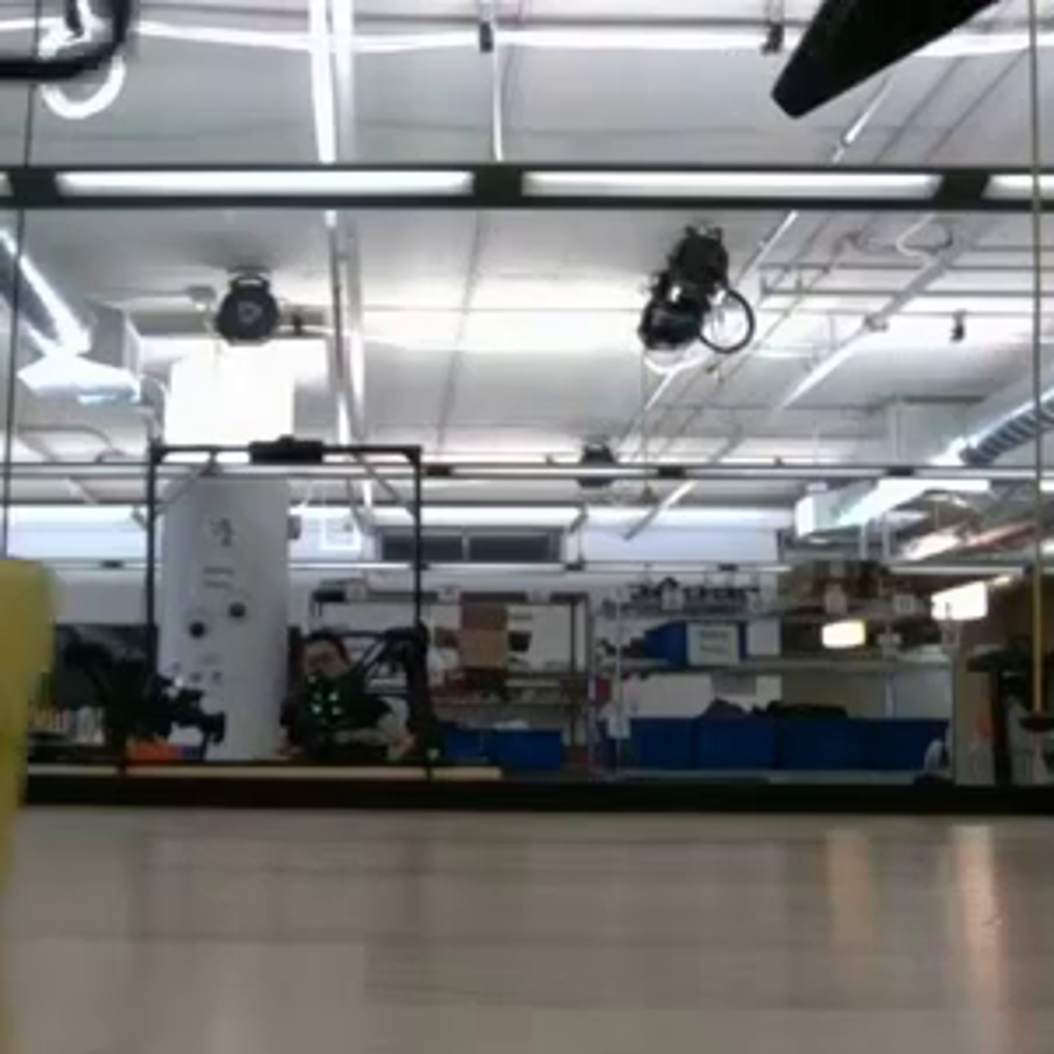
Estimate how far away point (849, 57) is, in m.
0.28
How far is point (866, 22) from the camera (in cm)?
27.9
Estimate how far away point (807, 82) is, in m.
0.32
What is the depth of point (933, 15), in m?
0.28
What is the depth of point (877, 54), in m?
0.28
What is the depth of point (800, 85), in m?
0.32
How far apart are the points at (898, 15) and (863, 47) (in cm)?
1.0
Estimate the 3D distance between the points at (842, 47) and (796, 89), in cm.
4.3
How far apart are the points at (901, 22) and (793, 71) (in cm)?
4.8
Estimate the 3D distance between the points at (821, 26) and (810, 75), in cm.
1.3
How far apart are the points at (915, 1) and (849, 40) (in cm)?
1.6
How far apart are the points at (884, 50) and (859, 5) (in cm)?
1.2
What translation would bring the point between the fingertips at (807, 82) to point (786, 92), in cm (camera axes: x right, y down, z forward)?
0.1, -0.6, 1.8
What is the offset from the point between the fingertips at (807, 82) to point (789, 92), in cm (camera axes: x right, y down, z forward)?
0.2, -0.6, 1.8
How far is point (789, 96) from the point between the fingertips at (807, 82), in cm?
1.9
